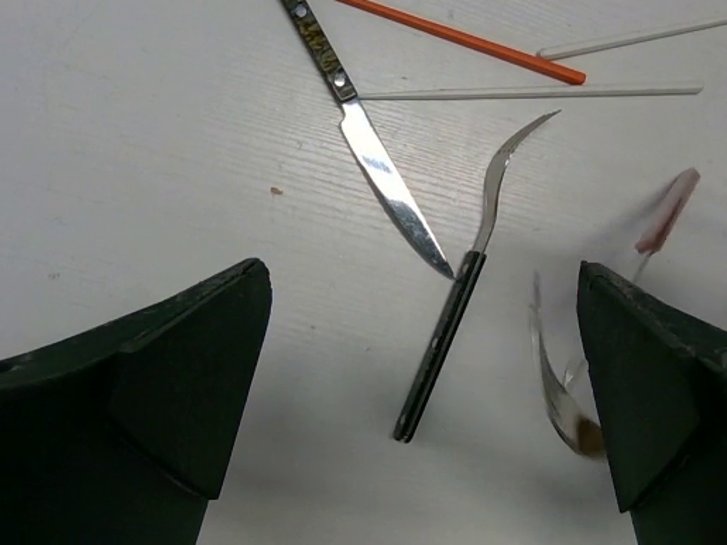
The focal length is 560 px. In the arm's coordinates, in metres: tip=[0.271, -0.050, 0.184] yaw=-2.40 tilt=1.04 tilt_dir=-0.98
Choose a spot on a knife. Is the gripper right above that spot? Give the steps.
Knife: at (349, 100)
Spot straight below the gripper: (358, 280)
Offset right in the image: about -0.008 m
Offset up in the image: about 0.104 m
Image right, in the arm's axes = (cos(yaw), sin(yaw)) = (cos(-2.40), sin(-2.40)) = (-0.737, -0.675)
Image up, in the arm's axes = (-sin(yaw), cos(yaw)) = (0.675, -0.737)
Move = offset right * image right + offset up * image up = -0.008 * (-0.737, -0.675) + 0.104 * (0.675, -0.737) = (0.076, -0.071) m
Goal = tip + move = (0.271, -0.050) + (0.076, -0.071) = (0.347, -0.121) m
Length of the move = sqrt(0.076^2 + (-0.071)^2) = 0.104 m
Lined up (within 0.02 m)? 0.104 >= 0.02, so no
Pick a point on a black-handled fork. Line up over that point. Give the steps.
Black-handled fork: at (449, 325)
Spot straight below the gripper: (358, 280)
Offset right in the image: about 0.052 m
Offset up in the image: about -0.026 m
Image right, in the arm's axes = (cos(yaw), sin(yaw)) = (cos(-2.40), sin(-2.40)) = (-0.737, -0.675)
Image up, in the arm's axes = (-sin(yaw), cos(yaw)) = (0.675, -0.737)
Move = offset right * image right + offset up * image up = 0.052 * (-0.737, -0.675) + (-0.026) * (0.675, -0.737) = (-0.056, -0.016) m
Goal = tip + move = (0.271, -0.050) + (-0.056, -0.016) = (0.215, -0.066) m
Length of the move = sqrt((-0.056)^2 + (-0.016)^2) = 0.058 m
Lined up to begin with (within 0.02 m)? 0.058 >= 0.02, so no
